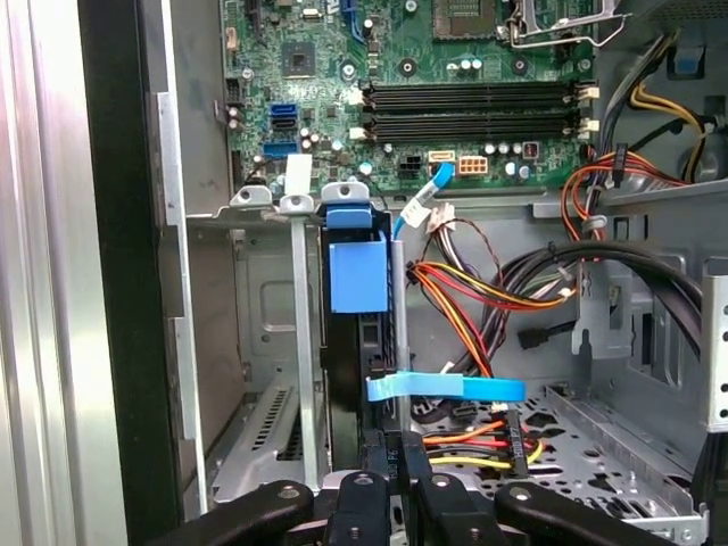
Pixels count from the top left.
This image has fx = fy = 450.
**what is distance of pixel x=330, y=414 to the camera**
6.9 in

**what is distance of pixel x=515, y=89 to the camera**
11.5 in

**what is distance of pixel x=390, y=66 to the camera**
11.6 in

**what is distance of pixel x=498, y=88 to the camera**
11.5 in

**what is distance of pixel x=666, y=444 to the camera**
9.6 in

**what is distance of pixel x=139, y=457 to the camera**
6.0 in

